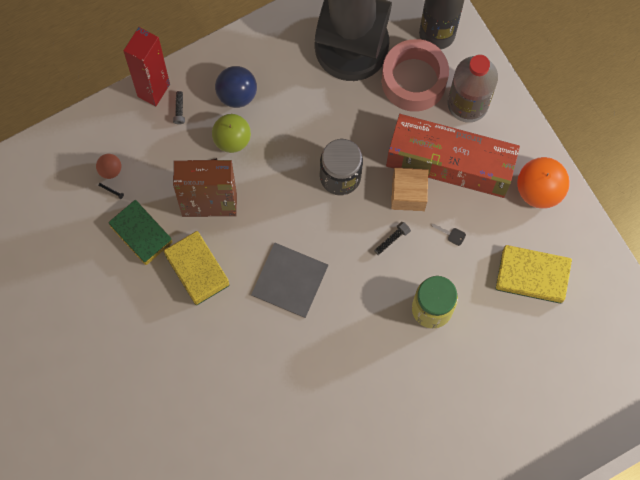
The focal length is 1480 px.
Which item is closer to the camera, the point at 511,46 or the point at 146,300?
the point at 146,300

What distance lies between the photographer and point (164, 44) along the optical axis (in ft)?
11.172

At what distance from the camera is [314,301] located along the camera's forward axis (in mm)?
2290

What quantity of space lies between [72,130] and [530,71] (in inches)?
54.16

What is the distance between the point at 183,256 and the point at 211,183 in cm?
16.1

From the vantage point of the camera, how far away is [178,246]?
7.463ft

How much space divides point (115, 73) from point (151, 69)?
1.169 m

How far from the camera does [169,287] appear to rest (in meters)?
2.293

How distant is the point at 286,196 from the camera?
2.333m

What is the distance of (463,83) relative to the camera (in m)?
2.250

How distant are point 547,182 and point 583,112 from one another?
1151 millimetres

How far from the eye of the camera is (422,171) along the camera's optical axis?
2291 mm

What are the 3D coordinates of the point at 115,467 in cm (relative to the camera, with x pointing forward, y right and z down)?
(222.0, -30.7, 34.1)

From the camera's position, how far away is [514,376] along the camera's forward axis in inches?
89.05

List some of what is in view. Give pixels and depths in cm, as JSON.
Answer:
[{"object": "box", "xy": [453, 155], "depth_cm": 227.6}, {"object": "jar", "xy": [434, 302], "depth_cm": 218.9}]

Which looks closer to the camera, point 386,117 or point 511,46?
point 386,117

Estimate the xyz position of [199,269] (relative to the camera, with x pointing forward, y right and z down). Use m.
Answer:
(2.265, -0.185, 0.045)
